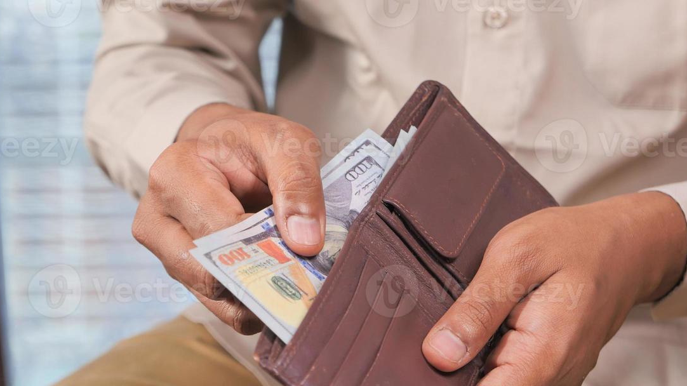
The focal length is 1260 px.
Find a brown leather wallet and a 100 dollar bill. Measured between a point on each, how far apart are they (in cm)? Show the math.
Brown leather wallet: at (406, 291), depth: about 66.6 cm
100 dollar bill: at (275, 261), depth: about 68.6 cm
Offset across the image: about 7.1 cm
Depth offset = 68.6 - 66.6 = 2.0 cm
Distance = sqrt(offset across the image^2 + depth offset^2) = sqrt(7.1^2 + 2.0^2) = 7.4 cm
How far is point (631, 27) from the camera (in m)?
0.813
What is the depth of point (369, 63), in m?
0.896
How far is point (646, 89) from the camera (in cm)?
81.7
